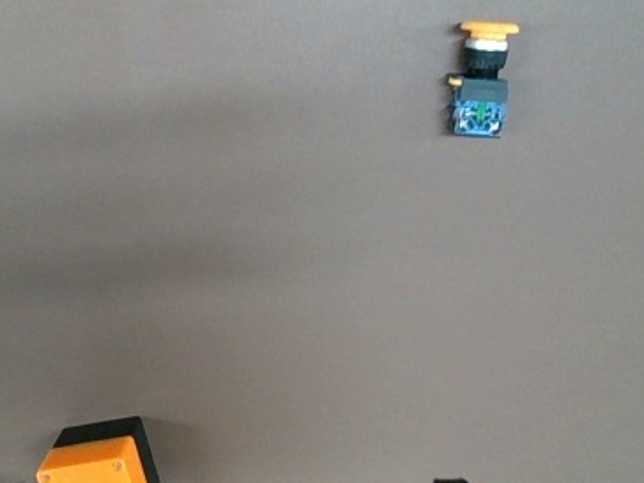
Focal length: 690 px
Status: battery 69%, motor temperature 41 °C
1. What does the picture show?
A push button switch with a yellow-orange cap lies on a plain grey surface, with part of an orange and black box at the lower left.
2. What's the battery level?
The battery is at 69%.
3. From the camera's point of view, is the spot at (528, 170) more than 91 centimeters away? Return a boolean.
False
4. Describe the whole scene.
A plain grey-brown surface fills the view, with soft shadows across its left side. A push button switch with a yellow-orange cap and a blue base lies near the top right, and an orange and black box is cut off at the bottom left. A small dark object just peeks in at the bottom edge.
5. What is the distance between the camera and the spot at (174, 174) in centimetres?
52
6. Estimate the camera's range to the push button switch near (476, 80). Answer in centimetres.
48
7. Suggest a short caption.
Push button switch on grey surface
